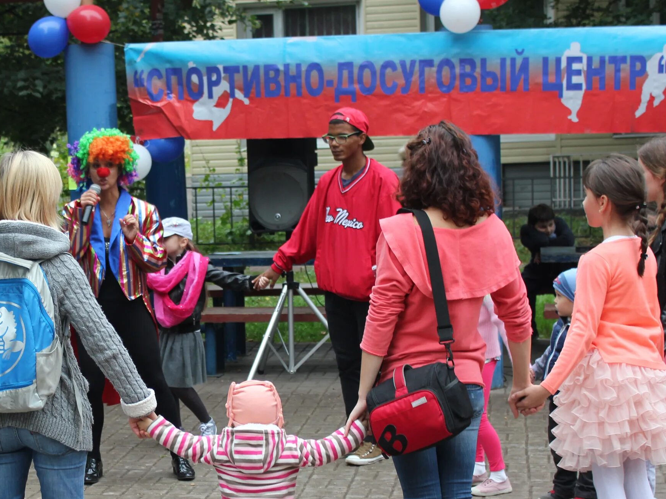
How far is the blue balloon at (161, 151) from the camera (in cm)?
1061.7
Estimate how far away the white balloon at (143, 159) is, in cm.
918.0
